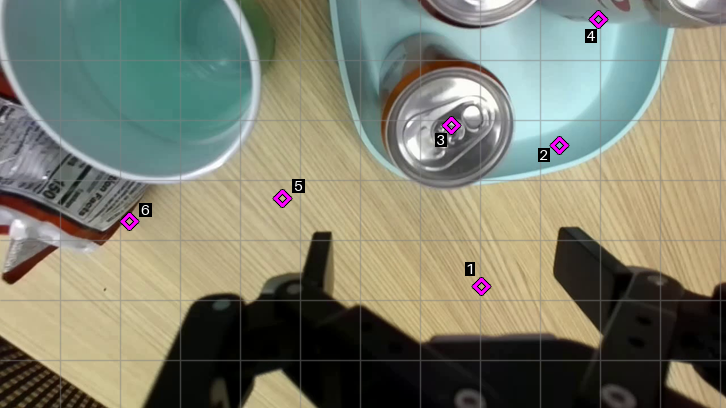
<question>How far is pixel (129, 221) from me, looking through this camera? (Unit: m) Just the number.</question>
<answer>0.314</answer>
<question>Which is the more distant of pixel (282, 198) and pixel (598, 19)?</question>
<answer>pixel (282, 198)</answer>
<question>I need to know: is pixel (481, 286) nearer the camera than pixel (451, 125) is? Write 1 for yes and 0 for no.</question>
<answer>0</answer>
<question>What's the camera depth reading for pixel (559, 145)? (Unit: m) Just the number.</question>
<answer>0.277</answer>
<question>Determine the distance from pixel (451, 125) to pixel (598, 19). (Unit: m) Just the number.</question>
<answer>0.107</answer>
